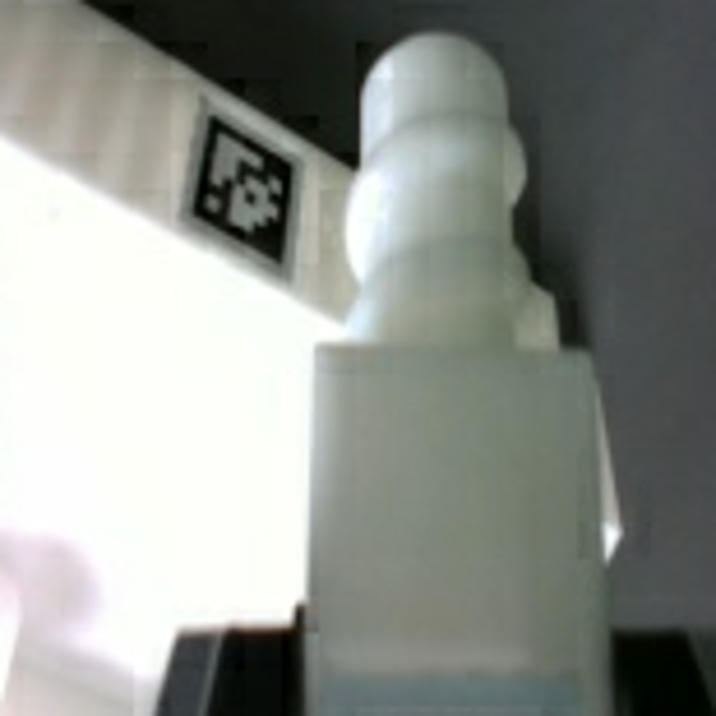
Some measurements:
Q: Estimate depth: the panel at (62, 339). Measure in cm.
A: roughly 20.7 centimetres
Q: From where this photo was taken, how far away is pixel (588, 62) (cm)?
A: roughly 16.7 centimetres
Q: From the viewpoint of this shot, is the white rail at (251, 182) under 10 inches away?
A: yes
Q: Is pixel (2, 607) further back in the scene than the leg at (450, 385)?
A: yes
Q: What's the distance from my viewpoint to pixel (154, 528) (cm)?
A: roughly 23.9 centimetres
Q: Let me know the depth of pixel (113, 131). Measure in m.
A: roughly 0.158 metres
